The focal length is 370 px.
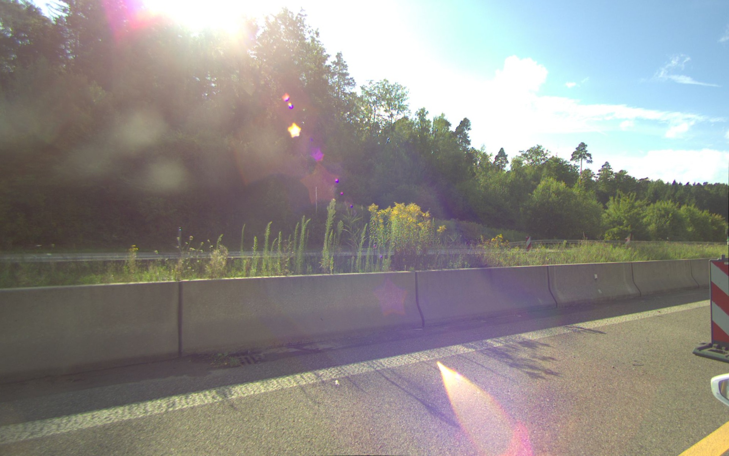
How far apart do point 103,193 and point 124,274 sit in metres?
21.6

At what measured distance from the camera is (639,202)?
53.7 m

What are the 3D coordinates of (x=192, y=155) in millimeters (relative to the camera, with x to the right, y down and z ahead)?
(-12018, -5002, 25748)

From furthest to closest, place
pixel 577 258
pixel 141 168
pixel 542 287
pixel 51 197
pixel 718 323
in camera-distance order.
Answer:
pixel 141 168, pixel 51 197, pixel 577 258, pixel 542 287, pixel 718 323

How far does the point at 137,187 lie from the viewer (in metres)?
23.5

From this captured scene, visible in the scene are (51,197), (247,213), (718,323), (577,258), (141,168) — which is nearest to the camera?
(718,323)

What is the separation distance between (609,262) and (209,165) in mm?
24504

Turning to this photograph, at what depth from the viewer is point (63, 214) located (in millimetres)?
21545

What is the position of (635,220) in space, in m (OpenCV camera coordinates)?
(38.27, -1.46, 53.28)

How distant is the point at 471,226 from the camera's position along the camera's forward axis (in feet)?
133

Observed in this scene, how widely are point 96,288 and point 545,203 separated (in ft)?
145

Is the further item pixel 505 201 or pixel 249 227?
pixel 505 201

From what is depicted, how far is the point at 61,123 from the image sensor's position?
70.8 feet

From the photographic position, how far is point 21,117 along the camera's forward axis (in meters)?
20.5

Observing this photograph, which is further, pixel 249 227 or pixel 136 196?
pixel 249 227

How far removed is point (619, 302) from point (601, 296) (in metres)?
0.57

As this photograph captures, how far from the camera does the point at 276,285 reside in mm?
5046

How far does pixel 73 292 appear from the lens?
3.94 metres

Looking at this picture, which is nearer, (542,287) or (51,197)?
(542,287)

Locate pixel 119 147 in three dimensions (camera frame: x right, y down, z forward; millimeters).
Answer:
(-14828, -4767, 22344)

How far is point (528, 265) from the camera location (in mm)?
7691

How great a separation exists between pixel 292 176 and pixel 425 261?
78.1 feet

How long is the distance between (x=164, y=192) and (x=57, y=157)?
548 centimetres
